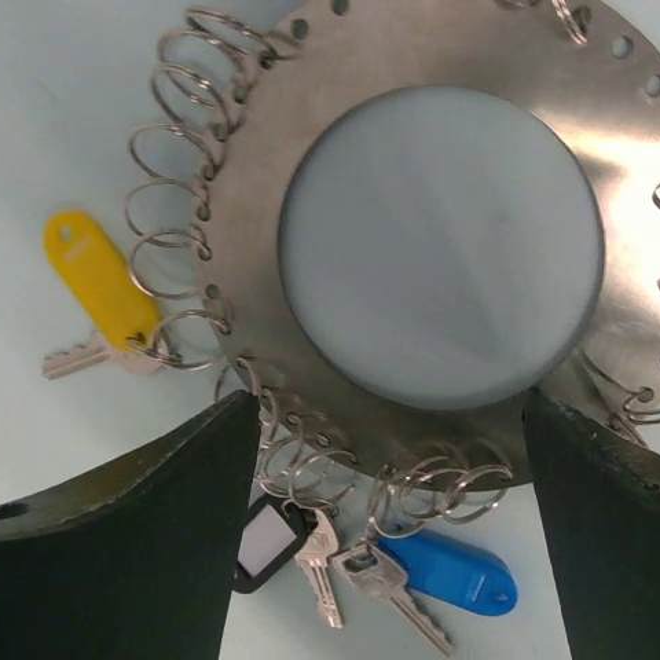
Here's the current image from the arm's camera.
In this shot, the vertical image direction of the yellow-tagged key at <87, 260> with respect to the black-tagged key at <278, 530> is up.
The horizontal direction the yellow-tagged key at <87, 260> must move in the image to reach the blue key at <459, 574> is right.
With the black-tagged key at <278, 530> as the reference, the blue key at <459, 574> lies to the right in the picture.
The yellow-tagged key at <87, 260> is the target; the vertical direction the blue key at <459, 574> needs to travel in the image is up.
